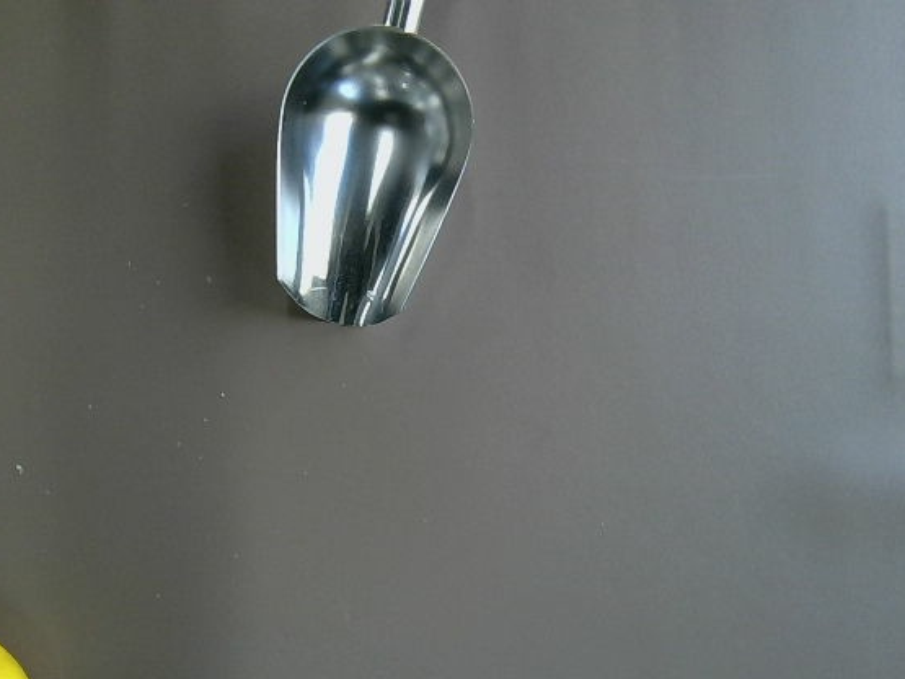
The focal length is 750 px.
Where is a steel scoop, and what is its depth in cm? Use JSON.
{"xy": [377, 113], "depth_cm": 39.5}
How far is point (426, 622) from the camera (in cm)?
40.6
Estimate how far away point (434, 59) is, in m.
0.376
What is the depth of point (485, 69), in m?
0.421
